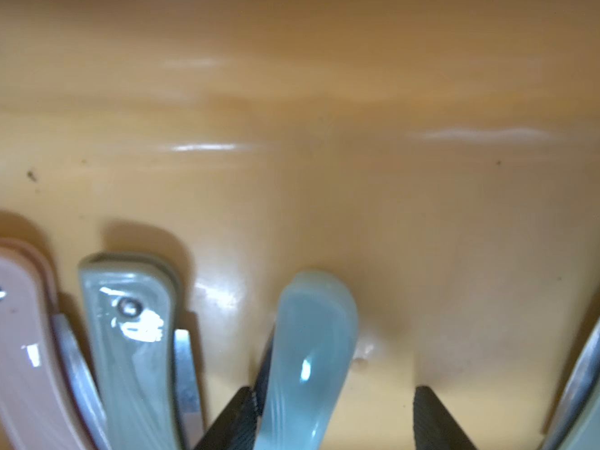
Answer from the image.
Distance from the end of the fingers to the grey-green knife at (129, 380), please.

59 millimeters

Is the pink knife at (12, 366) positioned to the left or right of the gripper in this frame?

Left

